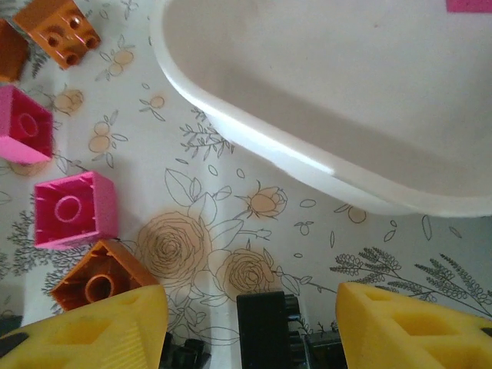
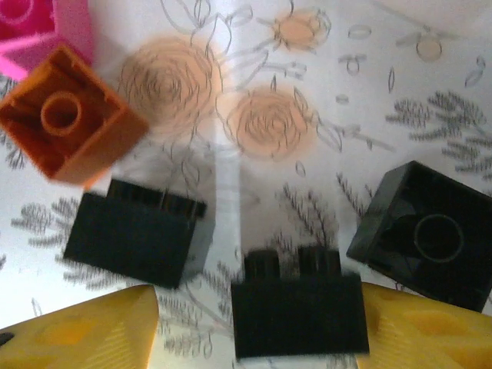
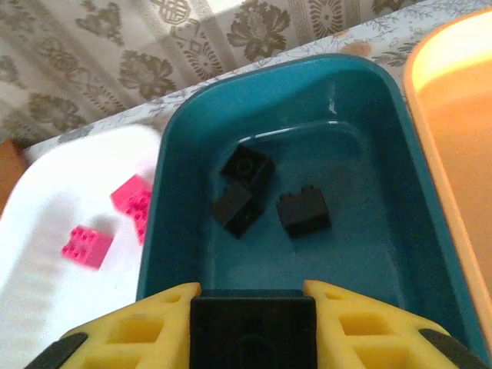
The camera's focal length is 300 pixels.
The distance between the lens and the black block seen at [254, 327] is 7.0 centimetres.
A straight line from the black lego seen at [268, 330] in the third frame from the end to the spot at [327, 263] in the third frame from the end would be 5.0 centimetres long.
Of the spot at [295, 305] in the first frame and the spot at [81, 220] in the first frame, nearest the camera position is the spot at [295, 305] in the first frame.
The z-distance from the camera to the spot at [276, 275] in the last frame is 21.7 centimetres.
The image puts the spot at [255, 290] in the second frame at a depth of 7.1 centimetres.
